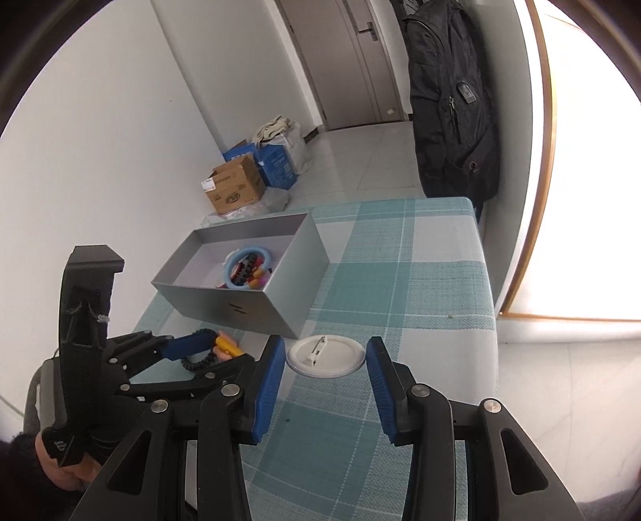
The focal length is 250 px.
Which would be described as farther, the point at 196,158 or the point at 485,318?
the point at 196,158

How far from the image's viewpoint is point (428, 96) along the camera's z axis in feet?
0.975

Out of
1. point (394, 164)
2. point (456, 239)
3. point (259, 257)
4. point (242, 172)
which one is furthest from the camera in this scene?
point (394, 164)

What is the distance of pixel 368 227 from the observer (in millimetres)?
282

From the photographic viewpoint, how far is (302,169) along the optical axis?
157.1cm

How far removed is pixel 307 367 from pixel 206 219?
4.203 ft

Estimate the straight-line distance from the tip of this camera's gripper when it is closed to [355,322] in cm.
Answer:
7.3

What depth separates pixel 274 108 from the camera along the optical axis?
1.628 meters

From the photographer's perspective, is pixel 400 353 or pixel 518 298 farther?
pixel 518 298

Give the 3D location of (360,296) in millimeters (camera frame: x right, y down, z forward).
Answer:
(29, 16, 215)

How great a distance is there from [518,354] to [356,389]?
55.7cm

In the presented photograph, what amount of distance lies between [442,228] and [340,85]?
2.433 m

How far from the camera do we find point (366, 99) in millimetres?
1916

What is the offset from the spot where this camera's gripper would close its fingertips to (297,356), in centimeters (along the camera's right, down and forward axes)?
(-1.6, 0.3, -0.9)

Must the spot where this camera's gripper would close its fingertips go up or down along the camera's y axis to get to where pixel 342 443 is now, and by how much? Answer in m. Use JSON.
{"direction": "down", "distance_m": 0.070}

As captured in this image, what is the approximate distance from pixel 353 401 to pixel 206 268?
0.865 feet

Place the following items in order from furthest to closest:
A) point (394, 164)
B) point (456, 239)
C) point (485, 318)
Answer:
point (394, 164), point (456, 239), point (485, 318)

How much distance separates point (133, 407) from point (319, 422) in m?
0.120

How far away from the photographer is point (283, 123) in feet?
4.157

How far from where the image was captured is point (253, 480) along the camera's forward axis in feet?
0.411

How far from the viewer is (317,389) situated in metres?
0.167

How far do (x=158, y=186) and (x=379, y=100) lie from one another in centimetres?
205.2

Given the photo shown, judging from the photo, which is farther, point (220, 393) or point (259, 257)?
point (259, 257)

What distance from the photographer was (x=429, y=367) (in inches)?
5.99

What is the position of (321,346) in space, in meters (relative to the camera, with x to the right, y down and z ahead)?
(-0.003, 0.034, 0.122)

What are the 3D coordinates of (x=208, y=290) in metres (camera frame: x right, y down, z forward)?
(-0.098, 0.010, 0.188)

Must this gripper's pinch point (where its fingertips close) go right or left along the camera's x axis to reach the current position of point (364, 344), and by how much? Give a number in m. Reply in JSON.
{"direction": "right", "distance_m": 0.028}
